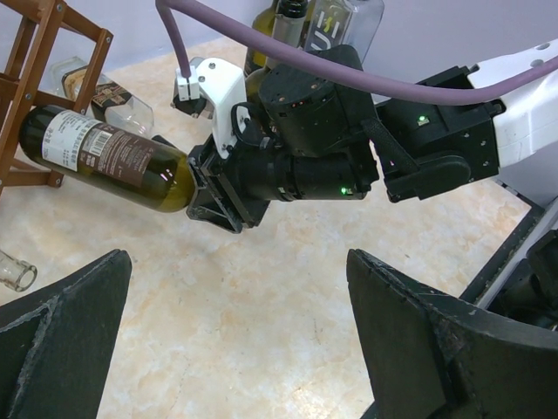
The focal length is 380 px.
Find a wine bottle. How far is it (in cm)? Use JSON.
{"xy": [124, 163], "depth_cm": 39.8}
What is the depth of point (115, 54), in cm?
73.7
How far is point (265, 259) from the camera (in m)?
0.517
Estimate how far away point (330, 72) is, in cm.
19.3
